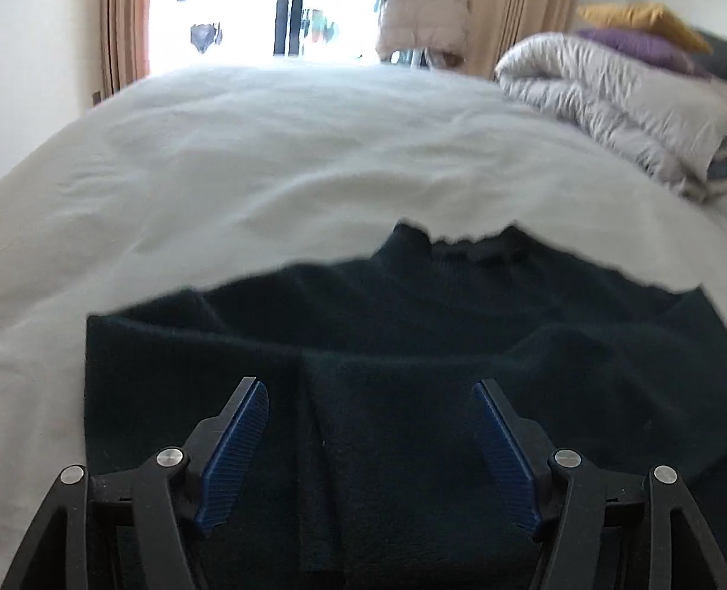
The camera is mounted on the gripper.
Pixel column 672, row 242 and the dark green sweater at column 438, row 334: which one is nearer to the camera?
The dark green sweater at column 438, row 334, it seems.
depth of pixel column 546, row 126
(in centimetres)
It's about 74.3 centimetres away.
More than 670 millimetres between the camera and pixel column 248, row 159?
no
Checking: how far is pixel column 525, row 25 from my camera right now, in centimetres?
Somewhere near 169.8 centimetres.
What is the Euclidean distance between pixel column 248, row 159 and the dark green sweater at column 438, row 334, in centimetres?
It's about 25.8 centimetres.
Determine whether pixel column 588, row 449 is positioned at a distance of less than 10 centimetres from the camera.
no
